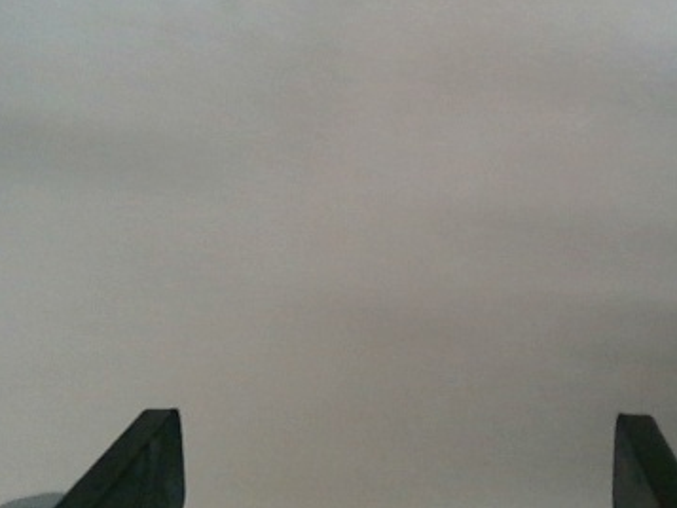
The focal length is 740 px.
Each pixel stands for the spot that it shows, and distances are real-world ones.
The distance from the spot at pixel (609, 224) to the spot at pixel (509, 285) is 71 millimeters.
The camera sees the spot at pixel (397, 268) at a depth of 446 millimeters.
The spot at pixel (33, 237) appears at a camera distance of 459 millimeters.
